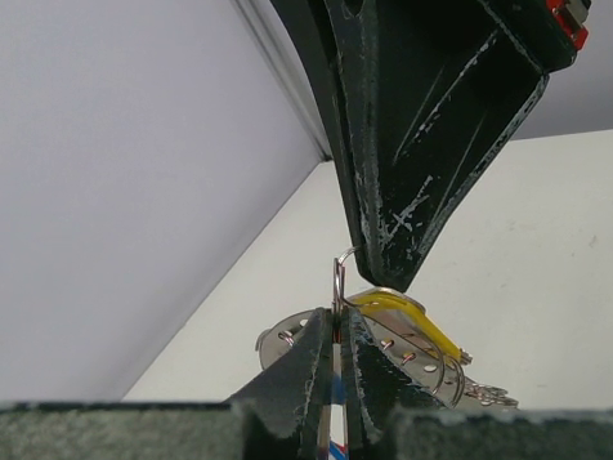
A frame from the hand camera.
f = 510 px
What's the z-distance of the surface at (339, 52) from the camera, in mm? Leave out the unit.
143
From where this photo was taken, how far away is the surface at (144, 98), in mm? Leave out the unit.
766
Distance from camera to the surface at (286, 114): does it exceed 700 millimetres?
yes
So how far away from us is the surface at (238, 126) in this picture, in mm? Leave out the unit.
883
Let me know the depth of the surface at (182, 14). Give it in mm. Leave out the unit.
810
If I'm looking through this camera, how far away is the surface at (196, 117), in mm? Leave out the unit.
826
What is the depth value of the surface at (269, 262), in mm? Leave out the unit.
787
